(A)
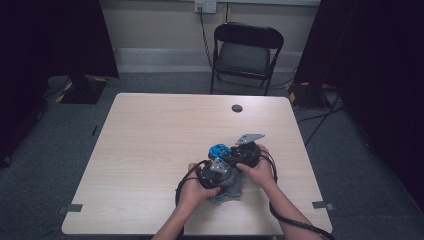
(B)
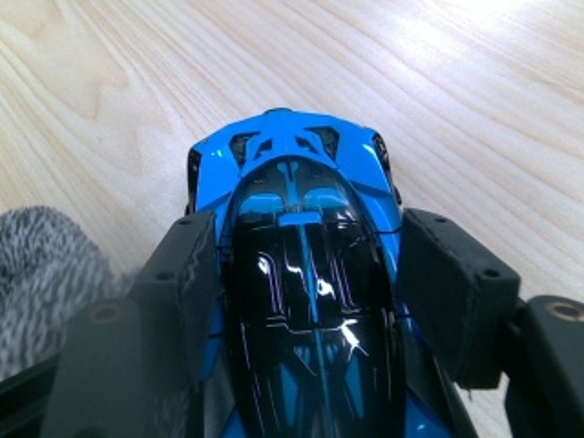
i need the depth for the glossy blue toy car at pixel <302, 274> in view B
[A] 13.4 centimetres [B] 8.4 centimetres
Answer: B
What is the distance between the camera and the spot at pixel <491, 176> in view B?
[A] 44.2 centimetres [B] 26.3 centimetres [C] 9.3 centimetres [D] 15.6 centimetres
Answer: D
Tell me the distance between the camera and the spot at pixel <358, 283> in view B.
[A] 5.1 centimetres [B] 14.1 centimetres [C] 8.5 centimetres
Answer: C
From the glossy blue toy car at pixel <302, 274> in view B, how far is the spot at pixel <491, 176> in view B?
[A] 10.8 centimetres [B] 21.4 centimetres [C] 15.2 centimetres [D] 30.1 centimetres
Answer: A
